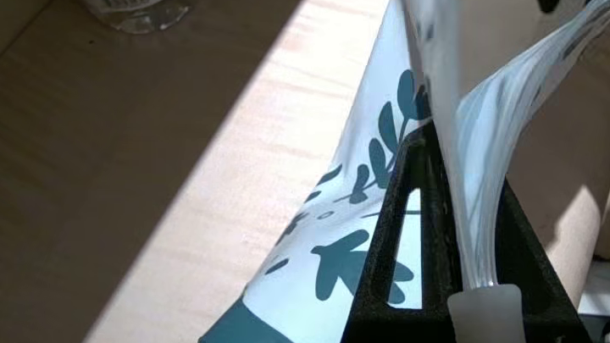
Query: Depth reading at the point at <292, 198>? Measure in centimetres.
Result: Roughly 29.1 centimetres
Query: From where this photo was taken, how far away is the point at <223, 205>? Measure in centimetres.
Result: Roughly 29.5 centimetres
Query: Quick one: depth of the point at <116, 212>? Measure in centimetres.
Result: Roughly 30.1 centimetres
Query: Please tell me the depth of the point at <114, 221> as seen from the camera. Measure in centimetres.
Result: Roughly 29.9 centimetres
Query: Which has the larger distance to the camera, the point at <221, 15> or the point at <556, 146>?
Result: The point at <221, 15>
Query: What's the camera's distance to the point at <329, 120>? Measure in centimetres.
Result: Roughly 30.7 centimetres
